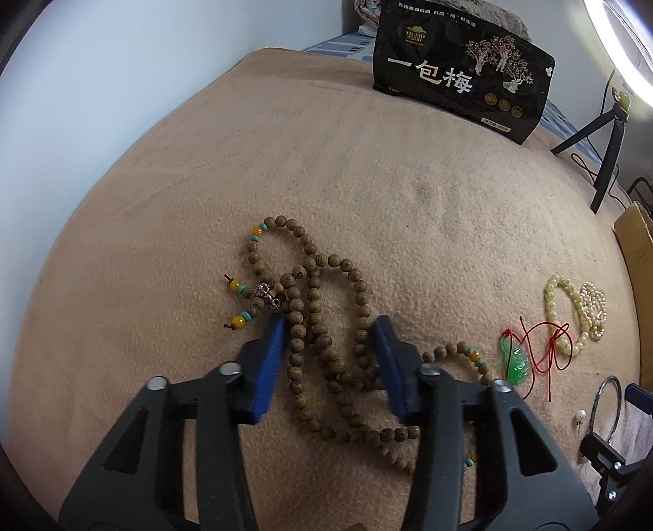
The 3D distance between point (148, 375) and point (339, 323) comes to 10.4 cm.
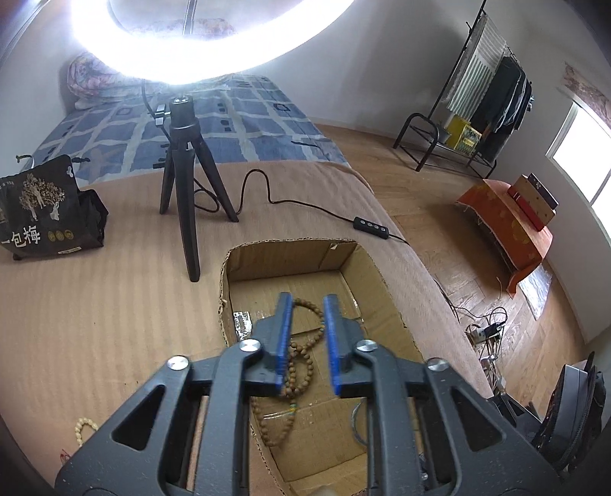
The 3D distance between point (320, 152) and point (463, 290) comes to 86.2 cm.
